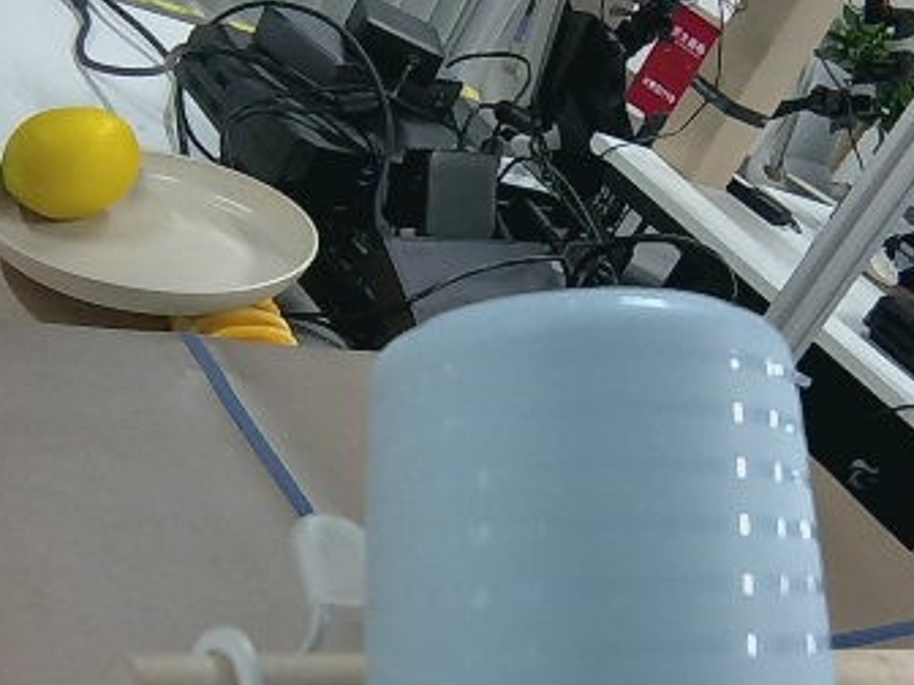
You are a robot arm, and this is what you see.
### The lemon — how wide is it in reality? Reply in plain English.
I'd estimate 7.6 cm.

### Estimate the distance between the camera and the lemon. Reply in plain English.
Somewhere near 73.6 cm.

